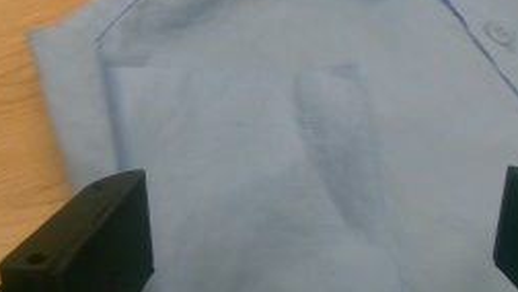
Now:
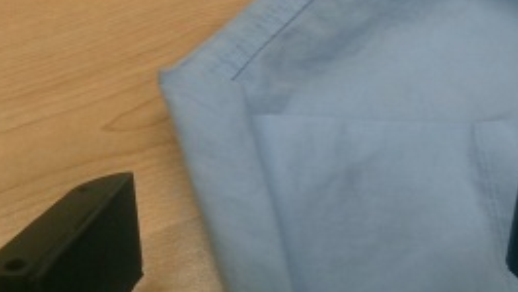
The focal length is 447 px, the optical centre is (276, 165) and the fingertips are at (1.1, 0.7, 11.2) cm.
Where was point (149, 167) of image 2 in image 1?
[27, 113]
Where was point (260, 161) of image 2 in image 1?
[106, 99]
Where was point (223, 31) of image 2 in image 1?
[88, 3]
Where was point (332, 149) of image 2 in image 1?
[176, 92]
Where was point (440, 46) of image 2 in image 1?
[280, 14]
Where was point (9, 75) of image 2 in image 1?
out of view
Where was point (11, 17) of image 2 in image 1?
out of view
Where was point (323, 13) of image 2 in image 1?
out of view
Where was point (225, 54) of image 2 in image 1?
[90, 21]
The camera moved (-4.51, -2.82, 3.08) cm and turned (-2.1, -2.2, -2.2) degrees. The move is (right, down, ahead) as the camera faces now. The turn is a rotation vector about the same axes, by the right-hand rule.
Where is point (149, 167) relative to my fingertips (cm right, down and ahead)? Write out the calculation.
Match in image 1: (27, 113)
Lens distortion: small
With the camera's turn undone = (27, 113) rotated by (2.1, 2.2, 2.2) degrees = (50, 88)
Shift in x = 50 - 149 = -99 px
Pixels from centre = 50 - 276 = -226 px
Depth = (focal length · move right - pixels from centre · move ahead) / shift = (447 · (-4.51) - (-226) · 3.08) / (-99) = (-2015.97 - (-696.08)) / (-99) = -1319.89 / (-99) = 13.3 cm
Right of the camera = (x - centre x) · depth / focal length = (149 - 276) · 13.3 / 447 = -3.8 cm
Down from the camera = (y - centre y) · depth / focal length = (167 - 165) · 13.3 / 447 = 0.1 cm
From the fingertips = (right, down, depth) - fingertips = (-3.8, 0.1, 13.3) - (1.1, 0.7, 11.2) = (-4.9, -0.6, 2.1) cm
If I closed now, would that point be between the fingertips? no
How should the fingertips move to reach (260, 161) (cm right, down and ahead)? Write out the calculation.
Match in image 1: (106, 99)
Lens distortion: small
With the camera's turn undone = (106, 99) rotated by (2.1, 2.2, 2.2) degrees = (127, 77)
Shift in x = 127 - 260 = -133 px
Pixels from centre = 127 - 276 = -149 px
Depth = (focal length · move right - pixels from centre · move ahead) / shift = (447 · (-4.51) - (-149) · 3.08) / (-133) = (-2015.97 - (-458.92)) / (-133) = -1557.05 / (-133) = 11.7 cm
Right of the camera = (x - centre x) · depth / focal length = (260 - 276) · 11.7 / 447 = -0.4 cm
Down from the camera = (y - centre y) · depth / focal length = (161 - 165) · 11.7 / 447 = -0.1 cm
From the fingertips = (right, down, depth) - fingertips = (-0.4, -0.1, 11.7) - (1.1, 0.7, 11.2) = (-1.5, -0.8, 0.5) cm
If I closed now, would that point be between the fingertips? maybe
